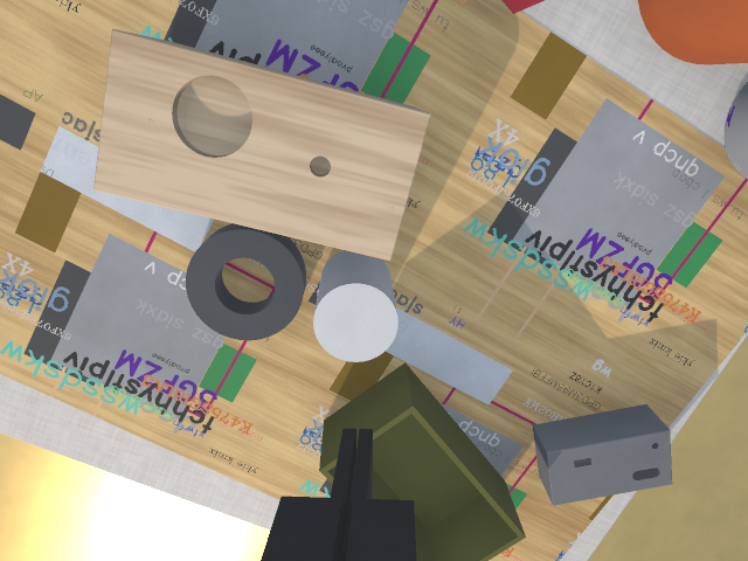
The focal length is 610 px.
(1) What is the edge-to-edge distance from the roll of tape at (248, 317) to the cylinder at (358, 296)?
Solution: about 8 mm
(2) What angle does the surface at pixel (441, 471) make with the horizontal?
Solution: about 0°
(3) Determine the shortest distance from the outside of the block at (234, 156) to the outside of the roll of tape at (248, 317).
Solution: about 16 mm
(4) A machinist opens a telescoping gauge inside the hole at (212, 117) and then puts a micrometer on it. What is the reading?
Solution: about 32 mm
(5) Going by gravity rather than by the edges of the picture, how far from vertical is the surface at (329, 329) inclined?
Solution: about 90°
